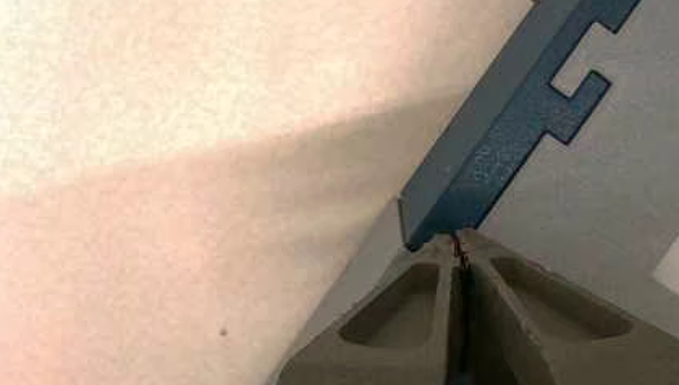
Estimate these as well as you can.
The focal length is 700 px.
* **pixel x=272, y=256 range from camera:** 166 mm
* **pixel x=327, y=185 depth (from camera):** 163 mm
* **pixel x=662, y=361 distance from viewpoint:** 80 mm
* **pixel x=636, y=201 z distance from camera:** 141 mm
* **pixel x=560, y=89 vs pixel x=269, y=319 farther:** pixel x=269, y=319
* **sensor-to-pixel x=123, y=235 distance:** 167 mm
